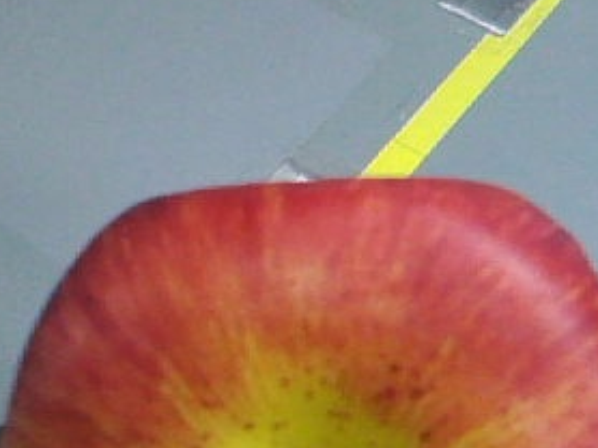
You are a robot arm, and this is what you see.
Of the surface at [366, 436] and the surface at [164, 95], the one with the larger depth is the surface at [164, 95].
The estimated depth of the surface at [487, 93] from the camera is 1.43 metres.
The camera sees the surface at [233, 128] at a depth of 1.46 metres.
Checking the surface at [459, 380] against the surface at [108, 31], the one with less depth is the surface at [459, 380].
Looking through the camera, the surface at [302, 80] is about 1.48 metres away.
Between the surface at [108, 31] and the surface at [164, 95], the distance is 0.16 metres.
